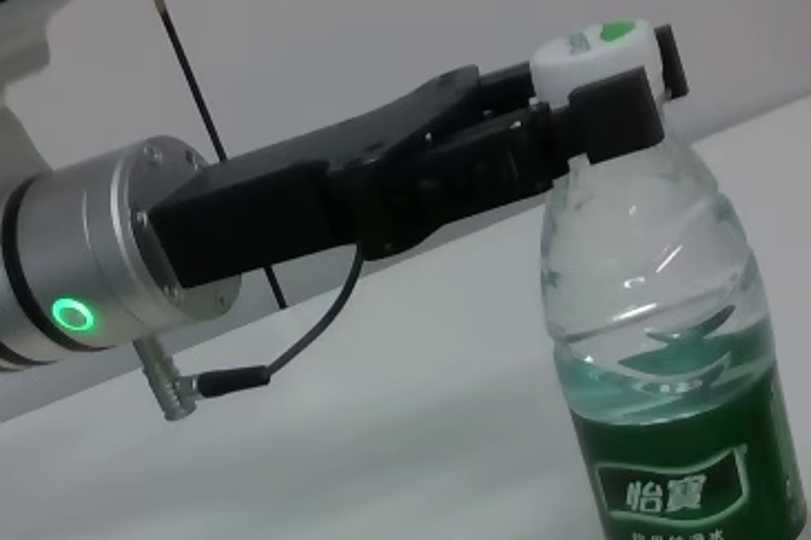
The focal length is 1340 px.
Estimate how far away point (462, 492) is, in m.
0.538
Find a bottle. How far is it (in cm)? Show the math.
Position in the image: (650, 277)
Edges: (554, 360), (767, 318)
Size in the image = √((767 − 554)² + (360 − 318)²) = 217 px
Physical size ≈ 5.6 cm
Distance = focal length × physical size / size in the image = 1340 × 5.6 / 217 = 34.6 cm
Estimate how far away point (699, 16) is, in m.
0.758
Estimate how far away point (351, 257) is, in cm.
79.4
